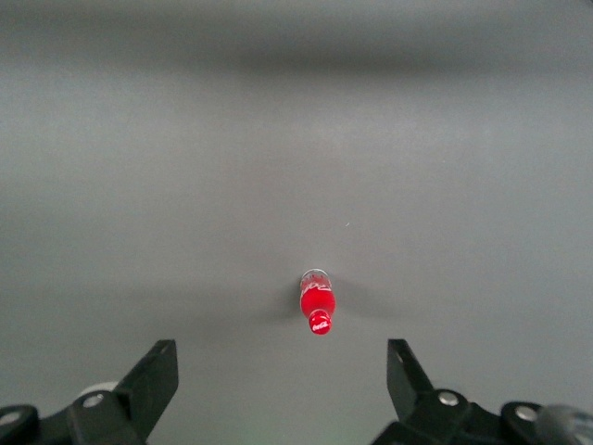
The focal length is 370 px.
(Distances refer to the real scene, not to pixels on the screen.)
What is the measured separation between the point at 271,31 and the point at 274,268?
15.26 inches

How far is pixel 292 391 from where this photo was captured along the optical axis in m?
0.677

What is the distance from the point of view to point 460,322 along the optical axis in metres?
0.657

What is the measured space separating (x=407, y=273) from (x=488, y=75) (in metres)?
0.349

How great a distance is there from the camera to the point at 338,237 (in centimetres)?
63.6

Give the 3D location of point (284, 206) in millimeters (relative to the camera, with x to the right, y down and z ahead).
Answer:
(-29, -23, 628)

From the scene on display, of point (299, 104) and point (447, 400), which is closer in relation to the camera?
point (447, 400)

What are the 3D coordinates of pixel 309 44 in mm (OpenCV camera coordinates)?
(12, -280, 591)

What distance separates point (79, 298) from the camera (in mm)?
653

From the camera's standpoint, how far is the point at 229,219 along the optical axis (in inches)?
24.82

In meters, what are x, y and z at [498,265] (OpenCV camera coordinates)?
(0.341, 0.080, 0.641)

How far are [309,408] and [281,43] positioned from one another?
641 mm

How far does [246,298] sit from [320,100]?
36.2 centimetres

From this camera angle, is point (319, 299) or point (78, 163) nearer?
point (319, 299)

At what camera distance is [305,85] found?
0.600m

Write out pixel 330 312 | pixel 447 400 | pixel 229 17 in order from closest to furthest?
pixel 447 400 < pixel 330 312 < pixel 229 17

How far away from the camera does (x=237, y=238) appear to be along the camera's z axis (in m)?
0.634

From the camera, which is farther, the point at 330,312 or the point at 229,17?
the point at 229,17

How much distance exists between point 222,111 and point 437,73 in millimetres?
354

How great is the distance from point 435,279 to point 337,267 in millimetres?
174

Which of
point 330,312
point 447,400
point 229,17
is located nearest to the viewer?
point 447,400

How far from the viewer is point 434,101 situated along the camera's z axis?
60.3 centimetres

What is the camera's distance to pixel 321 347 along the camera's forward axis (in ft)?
2.162
